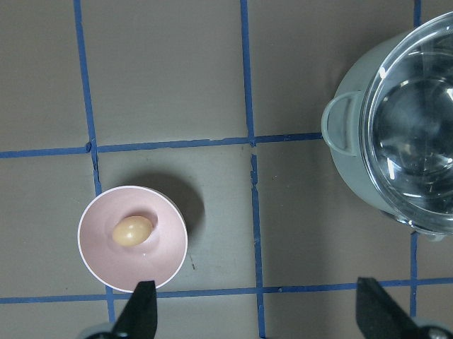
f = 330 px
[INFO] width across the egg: 57 mm
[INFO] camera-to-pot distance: 398 mm
